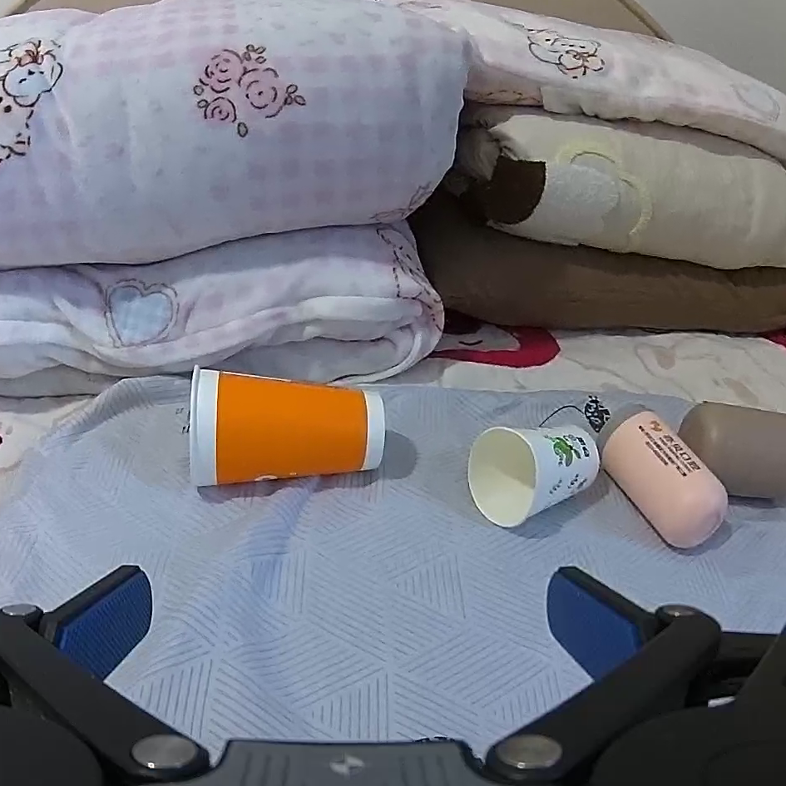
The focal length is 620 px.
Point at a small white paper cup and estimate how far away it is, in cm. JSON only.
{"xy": [531, 473], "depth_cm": 39.5}
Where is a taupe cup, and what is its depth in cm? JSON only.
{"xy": [743, 448], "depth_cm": 41.8}
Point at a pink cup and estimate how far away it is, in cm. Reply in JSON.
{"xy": [664, 476], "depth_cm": 40.2}
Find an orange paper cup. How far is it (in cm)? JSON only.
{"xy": [290, 436], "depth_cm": 42.6}
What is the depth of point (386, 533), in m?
0.42
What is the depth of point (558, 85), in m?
0.55
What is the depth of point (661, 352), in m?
0.68
